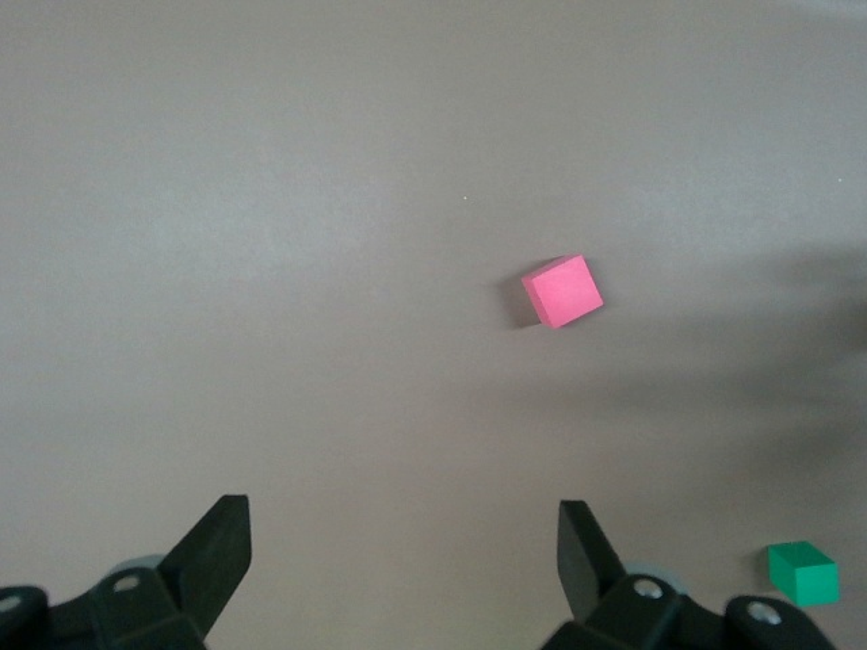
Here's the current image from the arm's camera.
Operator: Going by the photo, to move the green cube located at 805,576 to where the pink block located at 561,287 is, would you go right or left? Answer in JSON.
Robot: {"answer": "left"}
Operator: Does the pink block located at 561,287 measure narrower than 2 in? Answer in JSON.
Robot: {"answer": false}
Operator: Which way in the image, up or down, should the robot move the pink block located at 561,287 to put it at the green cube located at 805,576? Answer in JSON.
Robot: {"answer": "down"}
